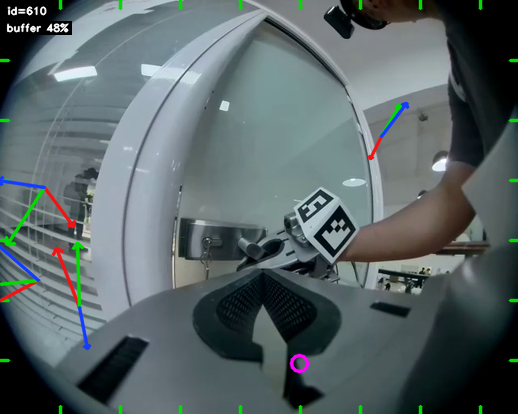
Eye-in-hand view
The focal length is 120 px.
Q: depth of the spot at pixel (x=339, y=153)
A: 570 millimeters
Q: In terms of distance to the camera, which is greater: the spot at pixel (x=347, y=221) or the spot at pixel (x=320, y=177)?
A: The spot at pixel (x=320, y=177)
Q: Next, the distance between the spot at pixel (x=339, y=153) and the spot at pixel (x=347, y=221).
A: 623 millimeters
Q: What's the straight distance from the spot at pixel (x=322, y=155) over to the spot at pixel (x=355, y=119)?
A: 531 millimeters
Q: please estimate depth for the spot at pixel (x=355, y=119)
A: 623 millimeters
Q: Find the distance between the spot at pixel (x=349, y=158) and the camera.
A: 582 millimeters
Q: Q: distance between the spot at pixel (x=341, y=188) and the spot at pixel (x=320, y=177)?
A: 148 millimeters
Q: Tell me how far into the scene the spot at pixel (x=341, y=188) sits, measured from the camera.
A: 559 millimeters
